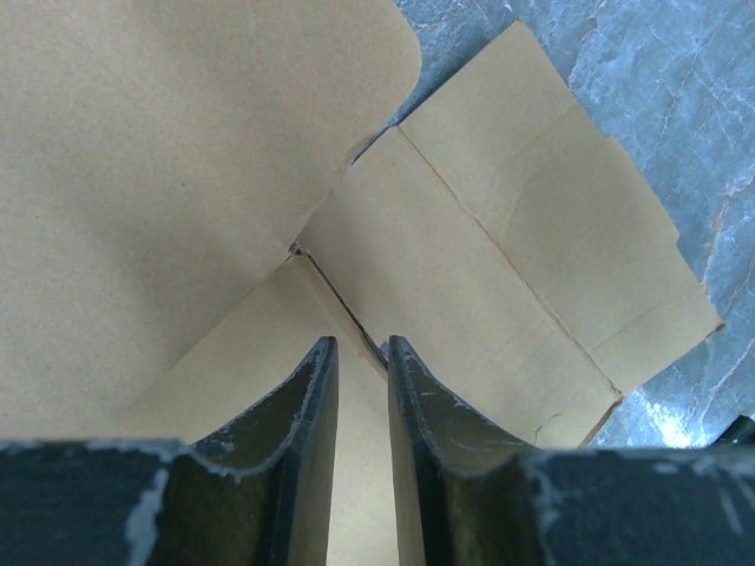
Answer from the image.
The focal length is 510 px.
Question: The gripper must shift which way to line up with the cardboard at <107, 142>, left or right? Return JSON.
Answer: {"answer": "left"}

Question: Along the line the hand is pointing, how far ahead of the fingertips does the cardboard at <107, 142> lie? In cm, please. Return JSON.
Answer: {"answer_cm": 6.4}

